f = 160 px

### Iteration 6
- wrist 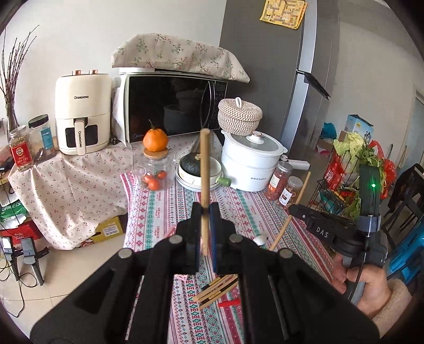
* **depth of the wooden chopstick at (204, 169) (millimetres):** 106

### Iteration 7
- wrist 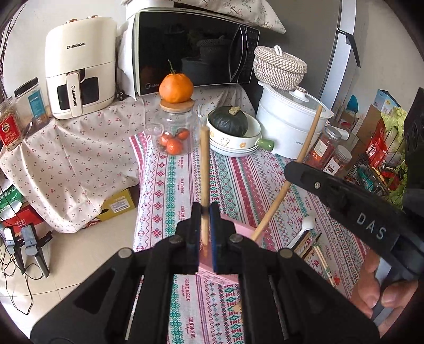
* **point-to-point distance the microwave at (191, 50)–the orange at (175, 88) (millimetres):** 178
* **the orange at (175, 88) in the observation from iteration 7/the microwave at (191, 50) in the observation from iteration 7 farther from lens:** microwave

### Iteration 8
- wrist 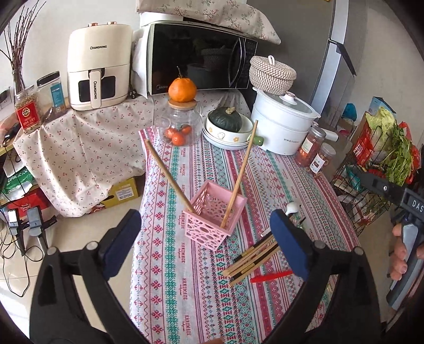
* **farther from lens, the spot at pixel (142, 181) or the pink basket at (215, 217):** spot at pixel (142, 181)

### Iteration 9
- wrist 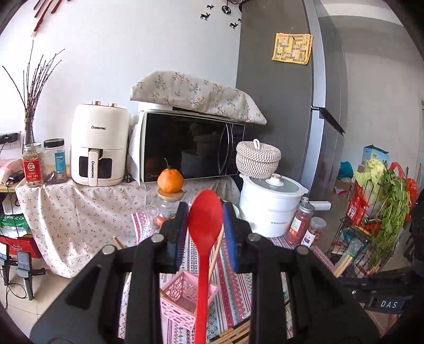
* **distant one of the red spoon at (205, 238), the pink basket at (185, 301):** pink basket
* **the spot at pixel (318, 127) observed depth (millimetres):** 569

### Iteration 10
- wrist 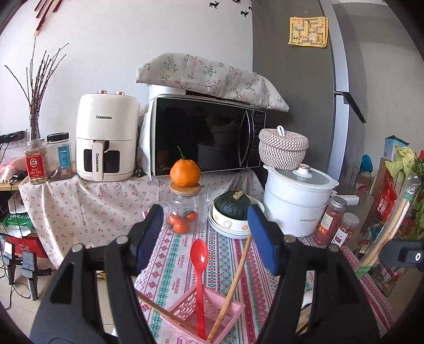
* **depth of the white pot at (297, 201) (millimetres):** 367
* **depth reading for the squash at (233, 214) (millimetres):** 393

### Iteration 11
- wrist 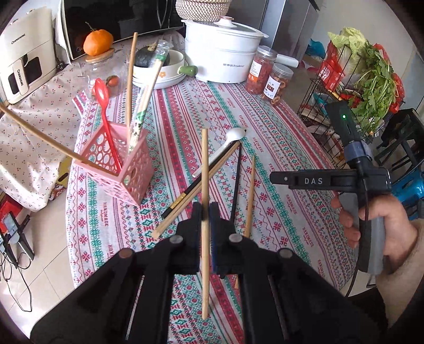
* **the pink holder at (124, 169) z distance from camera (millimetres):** 155
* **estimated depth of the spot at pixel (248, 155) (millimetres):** 310
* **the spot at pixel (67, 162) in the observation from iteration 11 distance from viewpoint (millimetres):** 446
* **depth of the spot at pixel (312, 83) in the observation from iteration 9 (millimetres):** 556
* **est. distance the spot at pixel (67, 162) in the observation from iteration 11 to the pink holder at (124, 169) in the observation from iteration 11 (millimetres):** 517
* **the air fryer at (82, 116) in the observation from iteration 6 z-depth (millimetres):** 409
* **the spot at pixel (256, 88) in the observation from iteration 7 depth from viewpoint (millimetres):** 636
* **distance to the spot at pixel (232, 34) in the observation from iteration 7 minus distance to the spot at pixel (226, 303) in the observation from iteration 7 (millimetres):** 210
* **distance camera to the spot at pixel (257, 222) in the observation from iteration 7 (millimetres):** 303
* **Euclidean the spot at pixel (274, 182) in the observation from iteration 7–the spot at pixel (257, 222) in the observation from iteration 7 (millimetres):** 128
